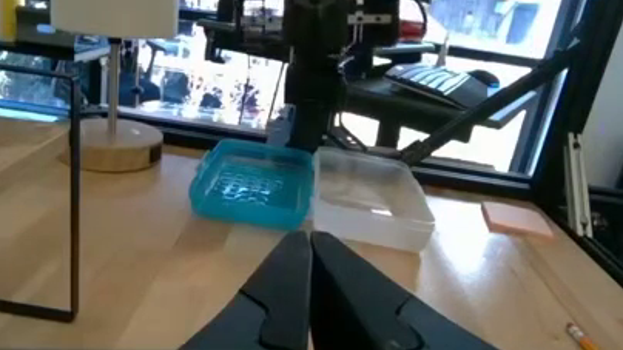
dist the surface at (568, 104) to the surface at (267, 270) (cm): 75.4
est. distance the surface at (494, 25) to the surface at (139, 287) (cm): 273.3
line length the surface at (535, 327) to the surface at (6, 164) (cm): 43.5
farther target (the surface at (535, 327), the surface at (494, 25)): surface at (494, 25)
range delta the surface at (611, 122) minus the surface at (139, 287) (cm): 296.5
